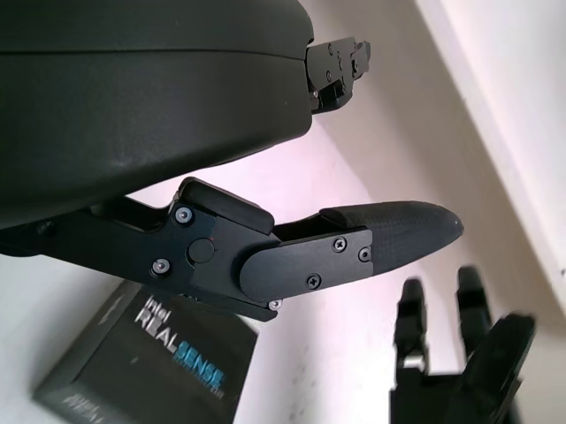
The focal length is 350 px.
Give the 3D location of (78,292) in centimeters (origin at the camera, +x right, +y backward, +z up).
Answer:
(-12.0, -20.3, -4.9)

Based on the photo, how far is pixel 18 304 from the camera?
17.7 cm

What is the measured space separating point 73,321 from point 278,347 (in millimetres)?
173

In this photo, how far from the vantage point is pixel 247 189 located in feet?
1.238

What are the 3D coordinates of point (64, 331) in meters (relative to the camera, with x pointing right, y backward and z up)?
(-0.120, -0.189, -0.068)

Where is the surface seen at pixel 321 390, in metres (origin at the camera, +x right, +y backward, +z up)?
(0.038, -0.334, -0.176)

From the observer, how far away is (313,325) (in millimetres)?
364

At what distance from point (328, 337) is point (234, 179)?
19.9cm

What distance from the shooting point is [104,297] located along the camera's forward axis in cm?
21.4

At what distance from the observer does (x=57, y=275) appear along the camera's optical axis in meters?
0.196

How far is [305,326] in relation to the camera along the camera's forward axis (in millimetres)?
353

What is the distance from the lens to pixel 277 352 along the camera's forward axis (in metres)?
0.307

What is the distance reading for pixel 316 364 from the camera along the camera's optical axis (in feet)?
1.127

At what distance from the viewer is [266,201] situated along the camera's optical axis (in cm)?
39.8
